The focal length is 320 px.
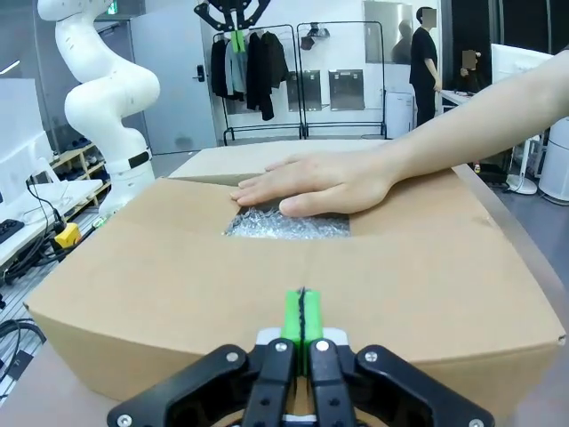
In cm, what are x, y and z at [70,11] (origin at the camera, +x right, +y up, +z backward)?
(-51.5, 50.5, -50.9)

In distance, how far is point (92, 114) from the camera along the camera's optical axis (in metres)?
0.543

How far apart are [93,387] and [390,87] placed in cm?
399.6

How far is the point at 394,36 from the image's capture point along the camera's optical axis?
124.22 inches

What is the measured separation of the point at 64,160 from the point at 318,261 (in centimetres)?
300.7

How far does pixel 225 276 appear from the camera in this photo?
201 mm

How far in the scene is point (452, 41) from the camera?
2.974 m

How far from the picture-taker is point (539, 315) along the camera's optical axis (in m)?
0.134

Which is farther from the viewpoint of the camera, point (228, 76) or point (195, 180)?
point (228, 76)

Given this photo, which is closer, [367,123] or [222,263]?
[222,263]

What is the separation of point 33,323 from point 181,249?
519 millimetres

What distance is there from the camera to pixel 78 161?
8.955 feet

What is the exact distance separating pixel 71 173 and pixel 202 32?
2.183 meters

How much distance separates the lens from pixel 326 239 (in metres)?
0.228

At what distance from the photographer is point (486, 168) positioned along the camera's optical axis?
2.368 meters

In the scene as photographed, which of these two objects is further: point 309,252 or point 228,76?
point 228,76

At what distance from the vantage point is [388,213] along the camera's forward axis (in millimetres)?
268

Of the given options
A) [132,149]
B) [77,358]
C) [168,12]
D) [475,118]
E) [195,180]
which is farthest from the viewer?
[168,12]

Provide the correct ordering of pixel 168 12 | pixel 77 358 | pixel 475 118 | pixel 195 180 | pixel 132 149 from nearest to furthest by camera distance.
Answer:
pixel 77 358 < pixel 475 118 < pixel 195 180 < pixel 132 149 < pixel 168 12

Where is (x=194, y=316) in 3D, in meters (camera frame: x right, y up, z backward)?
(-0.052, -0.054, -0.170)

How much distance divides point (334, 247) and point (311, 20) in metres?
3.817

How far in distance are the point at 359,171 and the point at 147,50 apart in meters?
4.136

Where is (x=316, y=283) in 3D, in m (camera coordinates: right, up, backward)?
(0.018, -0.037, -0.187)
